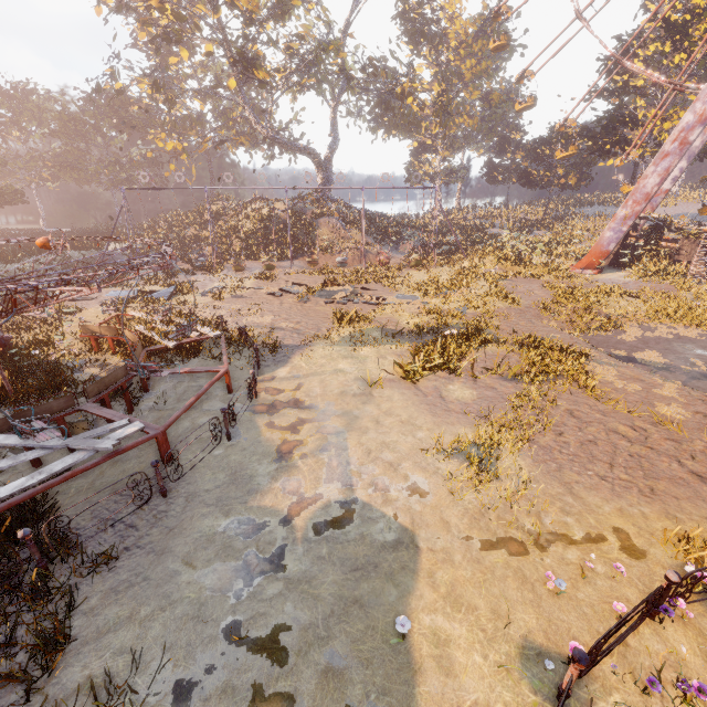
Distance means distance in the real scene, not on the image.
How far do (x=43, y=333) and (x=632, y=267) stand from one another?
36.2m

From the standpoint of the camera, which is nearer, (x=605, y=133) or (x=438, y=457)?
(x=438, y=457)

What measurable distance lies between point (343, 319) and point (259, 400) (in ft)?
24.2

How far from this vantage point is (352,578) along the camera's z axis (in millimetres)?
5730

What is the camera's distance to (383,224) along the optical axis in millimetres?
40156

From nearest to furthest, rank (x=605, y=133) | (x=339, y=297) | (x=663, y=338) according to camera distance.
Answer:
(x=663, y=338) < (x=339, y=297) < (x=605, y=133)

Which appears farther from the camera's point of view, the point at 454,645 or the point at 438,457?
the point at 438,457

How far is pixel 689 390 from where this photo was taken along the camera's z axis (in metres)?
11.0

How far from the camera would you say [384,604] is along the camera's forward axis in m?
5.36

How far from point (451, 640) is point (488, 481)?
3.24 meters

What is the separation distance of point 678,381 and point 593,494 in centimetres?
836

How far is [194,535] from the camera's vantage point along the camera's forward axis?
6500 mm

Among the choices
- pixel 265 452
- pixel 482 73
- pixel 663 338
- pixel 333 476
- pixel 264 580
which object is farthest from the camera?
pixel 482 73

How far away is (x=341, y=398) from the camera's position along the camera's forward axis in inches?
419

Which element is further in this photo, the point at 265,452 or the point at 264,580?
the point at 265,452

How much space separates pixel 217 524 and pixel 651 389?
12.7 meters

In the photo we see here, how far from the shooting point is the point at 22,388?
10.6 metres

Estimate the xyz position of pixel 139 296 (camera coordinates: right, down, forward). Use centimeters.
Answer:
(-1286, -342, 2127)

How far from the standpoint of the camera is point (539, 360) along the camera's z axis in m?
12.0

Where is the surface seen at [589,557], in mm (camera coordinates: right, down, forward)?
(3998, 3455, 5992)

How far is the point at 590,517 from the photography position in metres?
6.70

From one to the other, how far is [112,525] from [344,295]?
16.6 m

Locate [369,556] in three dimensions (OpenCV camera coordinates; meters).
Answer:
(0.28, 3.48, 6.07)
